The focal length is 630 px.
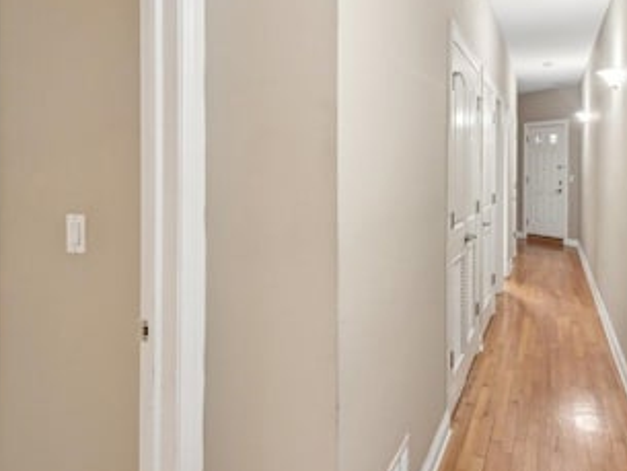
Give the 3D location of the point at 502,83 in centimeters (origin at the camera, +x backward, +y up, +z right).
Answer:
(-653, 163, 202)

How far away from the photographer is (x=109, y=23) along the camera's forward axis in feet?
5.74

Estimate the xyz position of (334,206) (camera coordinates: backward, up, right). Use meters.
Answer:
(-1.52, 0.07, 0.05)

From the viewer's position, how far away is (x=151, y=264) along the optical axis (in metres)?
1.58

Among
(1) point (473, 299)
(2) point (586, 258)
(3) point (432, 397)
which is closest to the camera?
(3) point (432, 397)

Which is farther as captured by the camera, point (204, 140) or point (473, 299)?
point (473, 299)

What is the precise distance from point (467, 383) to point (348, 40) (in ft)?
9.43

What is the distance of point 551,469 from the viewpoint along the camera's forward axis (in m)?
2.83

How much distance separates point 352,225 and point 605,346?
3717 mm

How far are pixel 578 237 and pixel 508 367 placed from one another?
6035mm

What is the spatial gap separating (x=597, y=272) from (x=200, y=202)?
548 cm

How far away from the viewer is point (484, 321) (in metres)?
4.89

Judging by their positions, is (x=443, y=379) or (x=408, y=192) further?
(x=443, y=379)

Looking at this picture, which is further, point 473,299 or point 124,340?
point 473,299

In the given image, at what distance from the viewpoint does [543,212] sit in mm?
10975

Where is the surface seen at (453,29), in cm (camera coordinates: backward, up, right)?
(-308, 104, 71)

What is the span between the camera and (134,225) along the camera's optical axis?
1.78 meters

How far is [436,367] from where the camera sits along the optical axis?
2.95 meters

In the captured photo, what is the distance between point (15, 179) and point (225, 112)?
0.76 m

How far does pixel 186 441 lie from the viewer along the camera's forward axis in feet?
5.38

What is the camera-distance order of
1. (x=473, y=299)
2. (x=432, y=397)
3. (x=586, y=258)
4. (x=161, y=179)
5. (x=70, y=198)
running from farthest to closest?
1. (x=586, y=258)
2. (x=473, y=299)
3. (x=432, y=397)
4. (x=70, y=198)
5. (x=161, y=179)

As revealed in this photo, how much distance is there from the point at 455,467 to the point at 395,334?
42.7 inches

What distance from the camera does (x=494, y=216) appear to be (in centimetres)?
567
